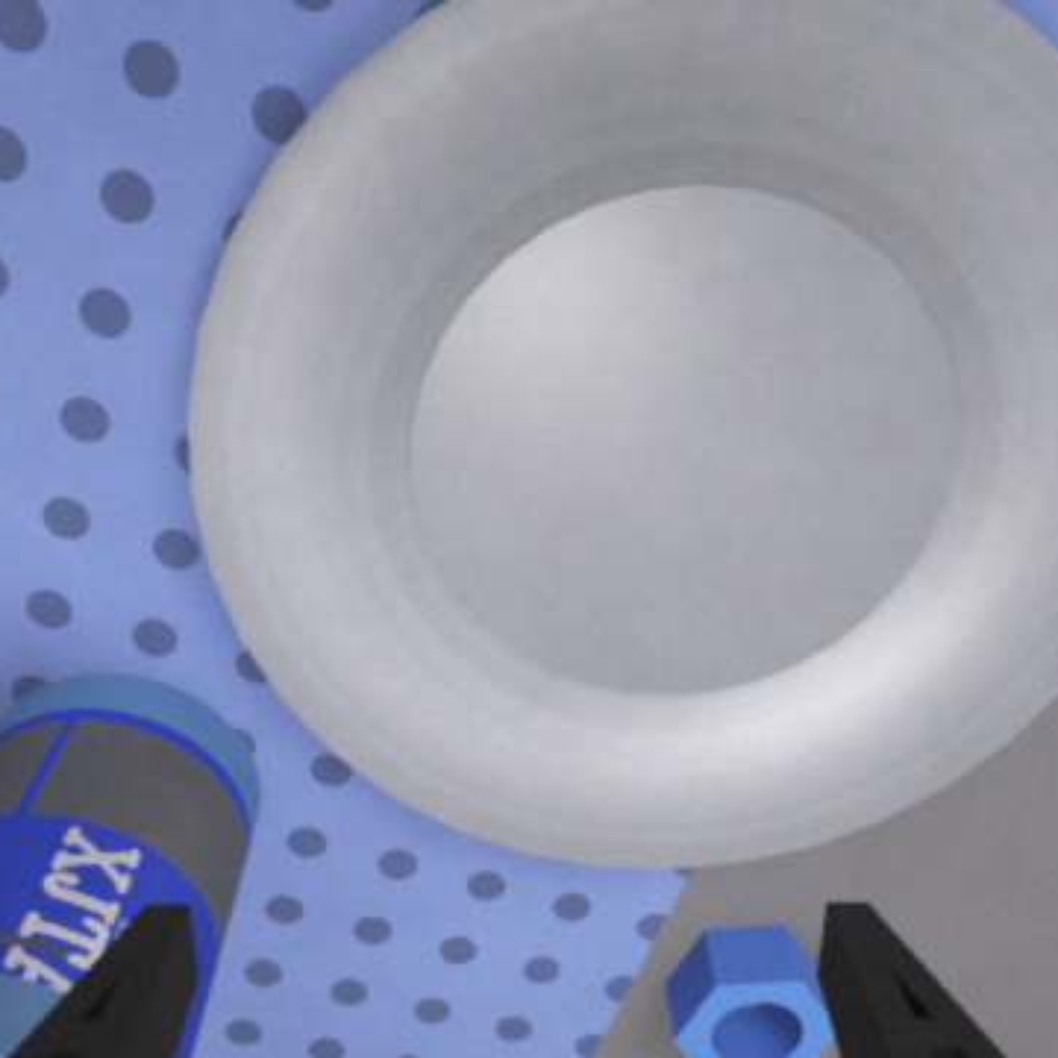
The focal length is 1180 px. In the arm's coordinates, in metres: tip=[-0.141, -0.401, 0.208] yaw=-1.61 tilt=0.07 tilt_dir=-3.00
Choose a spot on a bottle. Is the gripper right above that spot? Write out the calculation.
Bottle: pixel (30, 897)
Spot straight below the gripper: (502, 408)
Gap right in the picture ≈ -0.086 m
Gap up in the picture ≈ -0.069 m
Picture right, in the arm's axes = (cos(yaw), sin(yaw)) = (cos(-1.61), sin(-1.61)) = (-0.039, -0.999)
Picture up, in the arm's axes = (-sin(yaw), cos(yaw)) = (0.999, -0.039)
Move = gap right × picture right + gap up × picture up = -0.086 × (-0.039, -0.999) + (-0.069) × (0.999, -0.039) = (-0.066, 0.089) m
Goal = tip + move = (-0.141, -0.401) + (-0.066, 0.089) = (-0.207, -0.312) m
Distance to move = √((-0.066)² + 0.089²) = 0.111 m
Lined up (within 0.02 m)? 0.111 ≥ 0.02, so no
